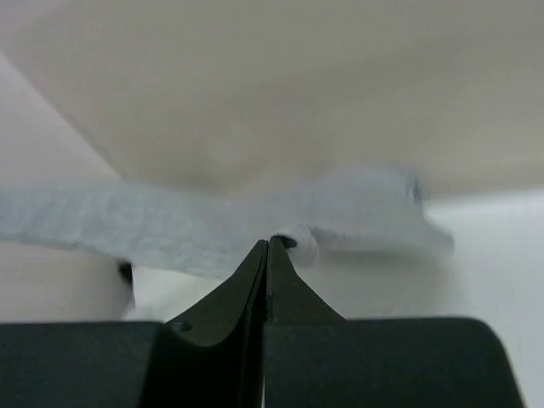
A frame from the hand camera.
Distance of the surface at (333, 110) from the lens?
around 64.5 centimeters

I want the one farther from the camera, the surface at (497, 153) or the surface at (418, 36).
the surface at (497, 153)

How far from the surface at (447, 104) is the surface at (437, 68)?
around 6.3 centimeters

